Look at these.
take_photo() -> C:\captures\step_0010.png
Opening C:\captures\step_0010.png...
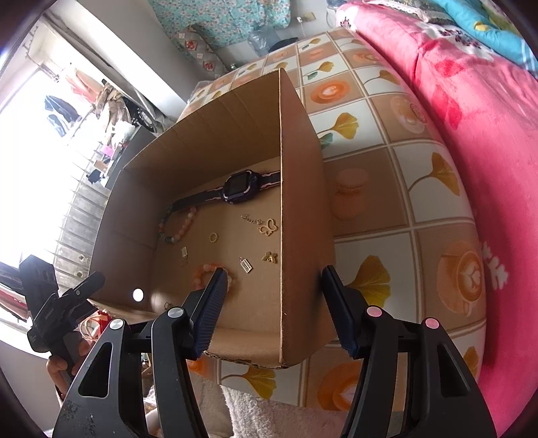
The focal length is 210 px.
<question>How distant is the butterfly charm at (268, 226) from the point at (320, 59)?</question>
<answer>approx. 372 millimeters</answer>
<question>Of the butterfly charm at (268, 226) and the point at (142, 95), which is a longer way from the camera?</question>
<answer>the point at (142, 95)</answer>
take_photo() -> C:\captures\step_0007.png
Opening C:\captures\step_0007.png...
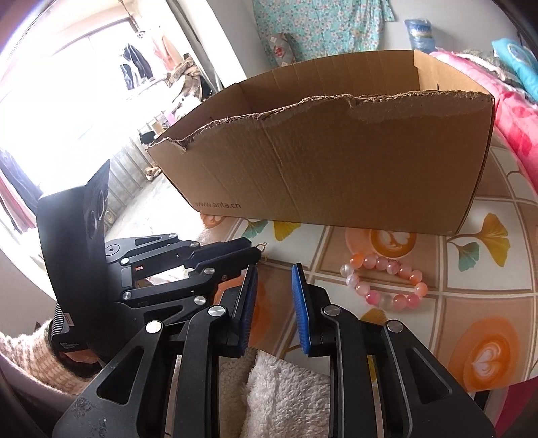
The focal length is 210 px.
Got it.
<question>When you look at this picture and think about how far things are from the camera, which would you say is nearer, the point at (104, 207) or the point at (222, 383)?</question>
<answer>the point at (104, 207)</answer>
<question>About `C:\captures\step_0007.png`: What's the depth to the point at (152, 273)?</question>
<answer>approx. 141 millimeters</answer>
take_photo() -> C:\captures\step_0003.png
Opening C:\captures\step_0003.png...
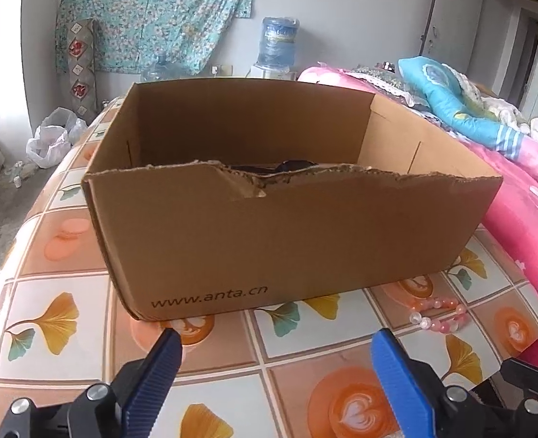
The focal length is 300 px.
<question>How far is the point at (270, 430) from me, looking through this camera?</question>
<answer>approx. 132 millimeters</answer>
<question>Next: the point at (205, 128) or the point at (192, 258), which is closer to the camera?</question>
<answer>the point at (192, 258)</answer>
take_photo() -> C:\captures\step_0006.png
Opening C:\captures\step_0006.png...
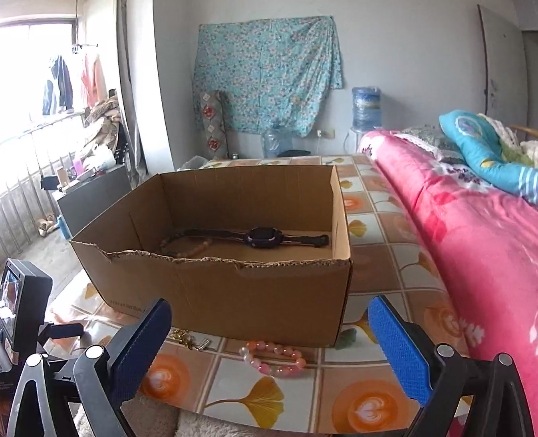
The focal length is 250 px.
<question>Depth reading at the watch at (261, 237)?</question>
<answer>approx. 368 millimeters</answer>
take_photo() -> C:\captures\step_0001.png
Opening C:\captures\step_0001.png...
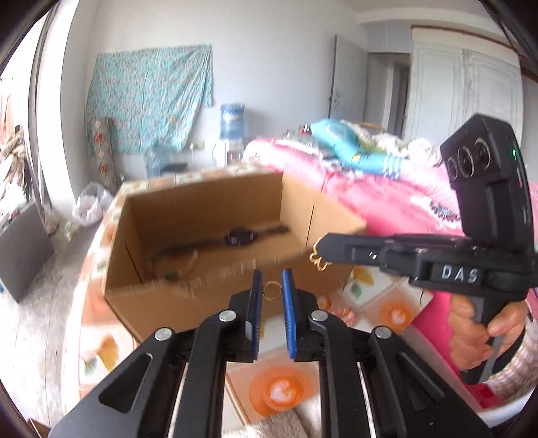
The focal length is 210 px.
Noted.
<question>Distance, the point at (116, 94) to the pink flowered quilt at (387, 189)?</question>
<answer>approx. 2242 millimeters</answer>
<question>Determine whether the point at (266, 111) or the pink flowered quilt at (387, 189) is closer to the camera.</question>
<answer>the pink flowered quilt at (387, 189)</answer>
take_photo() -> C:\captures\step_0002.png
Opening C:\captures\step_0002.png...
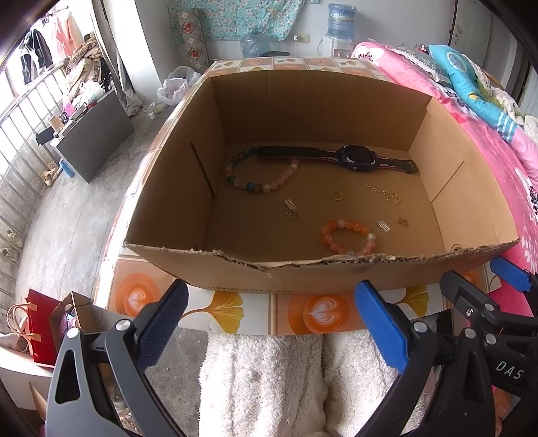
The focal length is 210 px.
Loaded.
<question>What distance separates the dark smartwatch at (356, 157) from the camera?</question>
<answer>approx. 240 millimeters</answer>
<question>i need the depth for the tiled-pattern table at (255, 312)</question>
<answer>approx. 179 millimeters</answer>
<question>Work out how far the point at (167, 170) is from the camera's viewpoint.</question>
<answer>approx. 134 millimeters</answer>
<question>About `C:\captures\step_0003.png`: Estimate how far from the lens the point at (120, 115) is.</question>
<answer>approx. 184 millimeters</answer>
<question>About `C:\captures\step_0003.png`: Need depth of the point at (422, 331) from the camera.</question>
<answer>approx. 196 millimeters</answer>
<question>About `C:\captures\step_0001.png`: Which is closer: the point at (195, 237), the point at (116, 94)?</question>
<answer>the point at (195, 237)</answer>
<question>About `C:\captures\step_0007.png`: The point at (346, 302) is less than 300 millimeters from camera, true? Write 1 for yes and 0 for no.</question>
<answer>1</answer>
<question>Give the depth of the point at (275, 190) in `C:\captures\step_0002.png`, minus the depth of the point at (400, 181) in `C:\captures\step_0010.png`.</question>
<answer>68 millimeters</answer>
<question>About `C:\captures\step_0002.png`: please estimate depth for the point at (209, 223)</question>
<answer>approx. 224 millimeters</answer>
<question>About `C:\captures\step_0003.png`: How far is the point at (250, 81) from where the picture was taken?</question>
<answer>approx. 308 millimeters</answer>
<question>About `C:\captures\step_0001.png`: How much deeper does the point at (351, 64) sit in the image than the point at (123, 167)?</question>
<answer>approx. 362 millimeters</answer>
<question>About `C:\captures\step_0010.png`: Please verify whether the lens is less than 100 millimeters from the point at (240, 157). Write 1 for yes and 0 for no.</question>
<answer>0</answer>
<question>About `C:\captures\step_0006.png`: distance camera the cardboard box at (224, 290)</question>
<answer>approx. 188 millimeters</answer>
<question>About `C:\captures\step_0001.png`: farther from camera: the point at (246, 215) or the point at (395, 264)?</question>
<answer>the point at (246, 215)</answer>
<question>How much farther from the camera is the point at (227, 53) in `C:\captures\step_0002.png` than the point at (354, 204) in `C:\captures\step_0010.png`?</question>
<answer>1256 millimeters</answer>
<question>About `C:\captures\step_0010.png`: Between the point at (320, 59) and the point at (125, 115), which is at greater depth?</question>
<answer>the point at (125, 115)</answer>
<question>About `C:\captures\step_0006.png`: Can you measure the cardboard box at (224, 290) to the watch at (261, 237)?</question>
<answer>approx. 184 millimeters</answer>
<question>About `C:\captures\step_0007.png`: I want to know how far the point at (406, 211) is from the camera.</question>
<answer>approx. 123 millimeters</answer>
